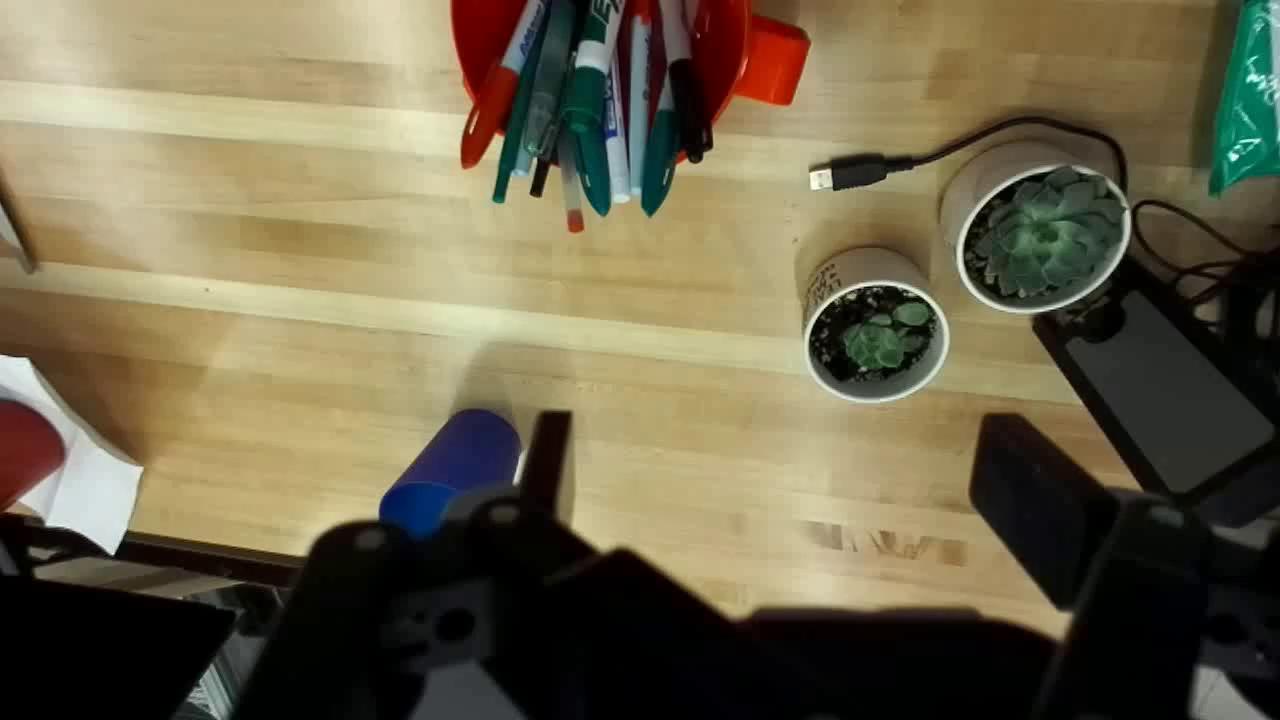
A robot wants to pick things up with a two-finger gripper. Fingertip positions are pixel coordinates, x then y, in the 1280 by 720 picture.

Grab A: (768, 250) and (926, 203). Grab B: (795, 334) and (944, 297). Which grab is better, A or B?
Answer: B

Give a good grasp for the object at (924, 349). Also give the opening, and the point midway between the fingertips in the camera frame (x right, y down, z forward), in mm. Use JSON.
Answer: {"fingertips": [[795, 334], [944, 297]], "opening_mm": 90, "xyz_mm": [140, -27, 450]}

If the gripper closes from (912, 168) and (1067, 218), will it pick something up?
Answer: No

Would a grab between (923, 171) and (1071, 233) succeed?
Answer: No

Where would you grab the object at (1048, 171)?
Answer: [[957, 278], [1095, 156]]

